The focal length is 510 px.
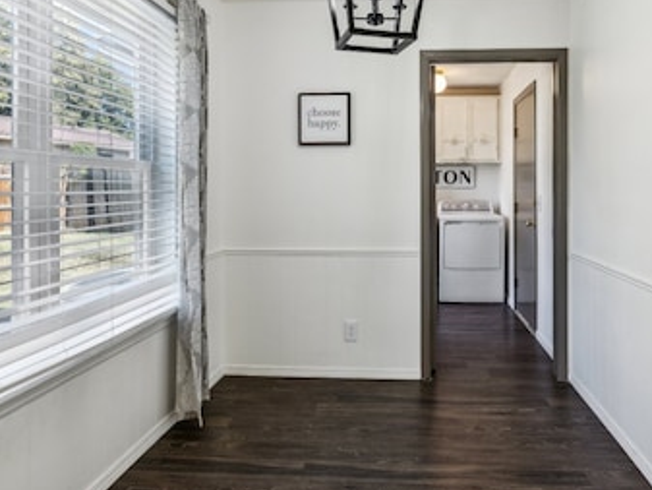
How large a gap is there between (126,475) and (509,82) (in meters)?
4.38

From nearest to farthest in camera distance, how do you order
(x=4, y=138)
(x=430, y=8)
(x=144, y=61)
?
(x=4, y=138), (x=144, y=61), (x=430, y=8)

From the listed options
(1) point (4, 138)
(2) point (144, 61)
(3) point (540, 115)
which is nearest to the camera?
(1) point (4, 138)

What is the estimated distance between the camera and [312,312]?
3452mm

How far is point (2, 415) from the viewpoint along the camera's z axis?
176 centimetres

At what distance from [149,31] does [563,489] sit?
2756mm

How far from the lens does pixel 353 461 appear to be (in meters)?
2.41

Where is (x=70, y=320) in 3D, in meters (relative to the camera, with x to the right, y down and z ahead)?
(-0.93, 0.26, 2.07)

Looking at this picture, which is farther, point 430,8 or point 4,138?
point 430,8

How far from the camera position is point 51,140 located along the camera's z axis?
1.91 m

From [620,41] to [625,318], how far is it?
4.33ft

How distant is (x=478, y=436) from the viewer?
256 cm

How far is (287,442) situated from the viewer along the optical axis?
2615 mm

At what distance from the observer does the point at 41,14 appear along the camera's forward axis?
70.8 inches

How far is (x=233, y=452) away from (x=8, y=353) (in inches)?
44.4

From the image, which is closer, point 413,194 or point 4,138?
point 4,138

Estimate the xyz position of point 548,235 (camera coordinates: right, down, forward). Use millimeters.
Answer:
(1595, -78, 3468)

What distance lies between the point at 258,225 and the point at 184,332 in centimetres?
95

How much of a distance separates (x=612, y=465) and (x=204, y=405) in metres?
2.11

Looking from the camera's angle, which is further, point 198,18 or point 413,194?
point 413,194

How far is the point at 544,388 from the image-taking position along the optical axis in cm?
309

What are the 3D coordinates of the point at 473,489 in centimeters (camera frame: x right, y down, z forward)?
(62, 98, 214)

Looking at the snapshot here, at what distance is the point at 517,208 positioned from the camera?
465cm
